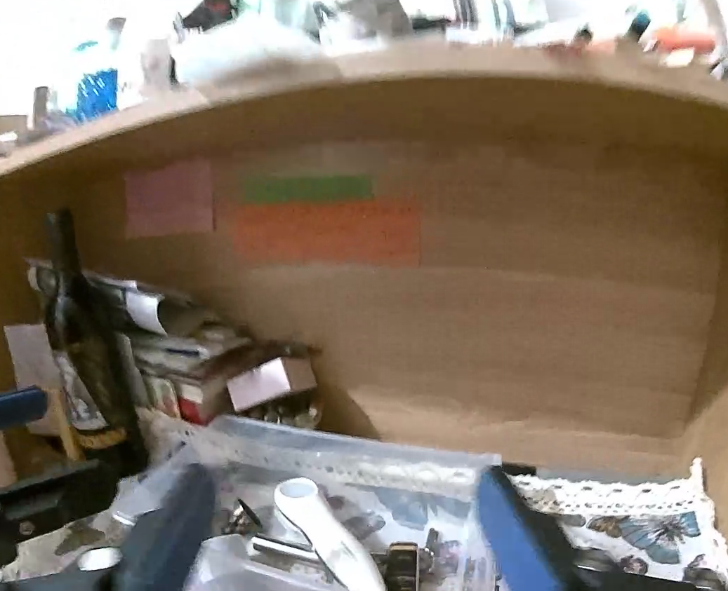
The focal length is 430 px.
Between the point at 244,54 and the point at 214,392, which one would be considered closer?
the point at 244,54

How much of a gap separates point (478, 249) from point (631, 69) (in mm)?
263

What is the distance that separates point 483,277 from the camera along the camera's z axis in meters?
0.412

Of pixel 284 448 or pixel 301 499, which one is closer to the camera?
pixel 301 499

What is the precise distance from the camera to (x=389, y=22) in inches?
7.17

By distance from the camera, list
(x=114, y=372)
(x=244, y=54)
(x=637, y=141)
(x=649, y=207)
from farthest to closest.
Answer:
1. (x=114, y=372)
2. (x=649, y=207)
3. (x=637, y=141)
4. (x=244, y=54)

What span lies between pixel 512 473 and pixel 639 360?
0.582ft

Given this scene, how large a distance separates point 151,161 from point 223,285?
17.9 cm

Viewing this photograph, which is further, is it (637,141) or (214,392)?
(214,392)

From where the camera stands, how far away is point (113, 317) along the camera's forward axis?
1.289ft

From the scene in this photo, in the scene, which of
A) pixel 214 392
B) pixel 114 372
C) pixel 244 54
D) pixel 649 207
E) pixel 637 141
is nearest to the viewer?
pixel 244 54

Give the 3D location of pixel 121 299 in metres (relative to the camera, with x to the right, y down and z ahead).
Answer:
(-0.243, -0.004, 0.390)

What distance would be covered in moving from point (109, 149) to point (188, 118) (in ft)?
0.409

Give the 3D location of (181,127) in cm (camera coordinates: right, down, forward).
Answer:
(-12.7, -12.5, 27.6)

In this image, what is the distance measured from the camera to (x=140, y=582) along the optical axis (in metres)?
0.057

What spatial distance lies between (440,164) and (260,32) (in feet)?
0.820

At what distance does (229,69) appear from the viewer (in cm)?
20.0

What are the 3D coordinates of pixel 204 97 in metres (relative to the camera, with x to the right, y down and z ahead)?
(-0.088, -0.117, 0.219)

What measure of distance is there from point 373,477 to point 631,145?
0.398 metres

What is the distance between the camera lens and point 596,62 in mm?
158

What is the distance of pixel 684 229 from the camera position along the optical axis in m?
0.335

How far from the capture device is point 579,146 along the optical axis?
0.355m

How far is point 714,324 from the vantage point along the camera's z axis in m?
0.332
